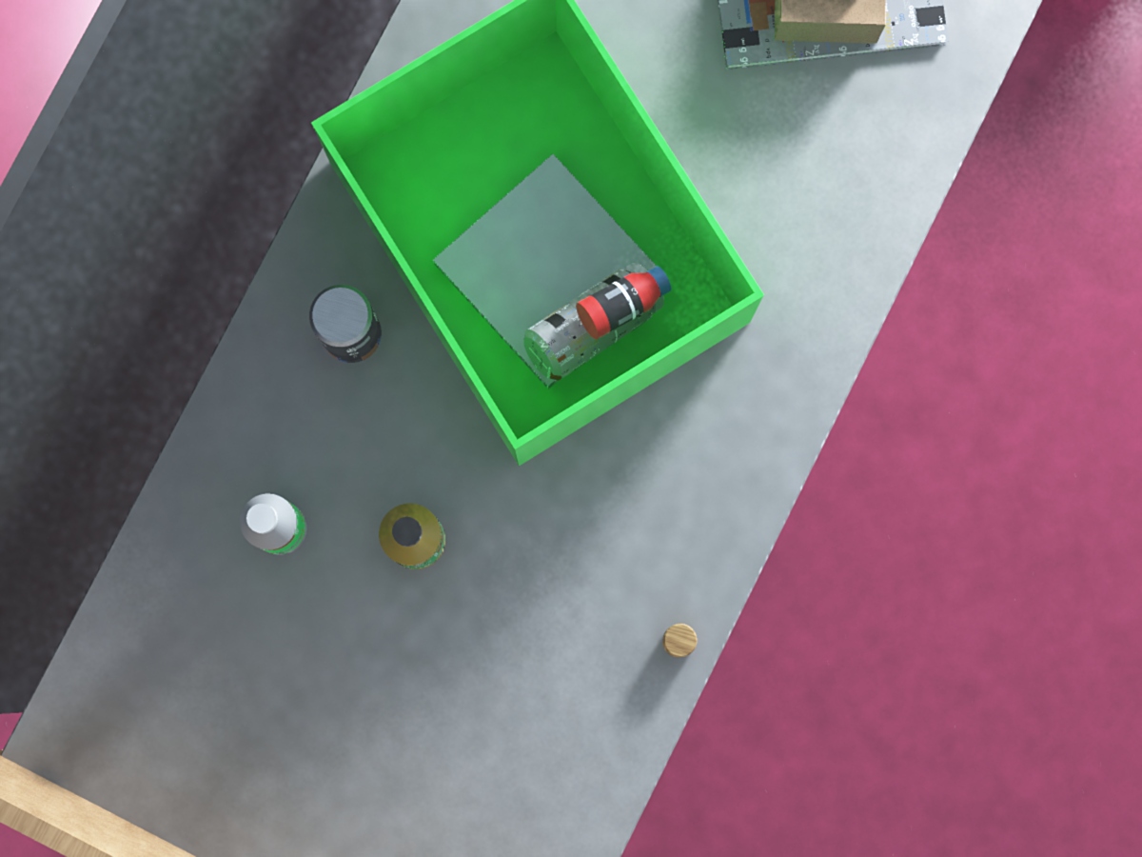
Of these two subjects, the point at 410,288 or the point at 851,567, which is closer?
the point at 410,288

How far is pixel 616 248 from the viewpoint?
92.25 inches

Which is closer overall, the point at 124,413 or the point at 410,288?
the point at 410,288

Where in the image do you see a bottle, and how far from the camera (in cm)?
(621,301), 221.5 cm

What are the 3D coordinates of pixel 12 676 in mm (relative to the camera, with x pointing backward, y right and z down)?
(-2720, -710, 316)

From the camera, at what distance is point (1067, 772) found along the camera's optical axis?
3.20 metres

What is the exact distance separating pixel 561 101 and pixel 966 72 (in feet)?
1.49

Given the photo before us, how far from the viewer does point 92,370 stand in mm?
2406

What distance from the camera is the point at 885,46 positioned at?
7.807 feet

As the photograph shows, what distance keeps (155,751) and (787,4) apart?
1057 millimetres

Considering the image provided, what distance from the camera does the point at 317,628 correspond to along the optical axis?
2.32 metres

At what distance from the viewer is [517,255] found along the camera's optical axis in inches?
92.21

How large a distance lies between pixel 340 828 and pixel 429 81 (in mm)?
807

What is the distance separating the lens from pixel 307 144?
2.87 meters

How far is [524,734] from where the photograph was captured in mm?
2304

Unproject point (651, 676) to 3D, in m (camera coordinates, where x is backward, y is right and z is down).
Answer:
(-2.312, 0.087, 0.268)

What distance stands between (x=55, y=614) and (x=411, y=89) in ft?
3.05

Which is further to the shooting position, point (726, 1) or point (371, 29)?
point (371, 29)
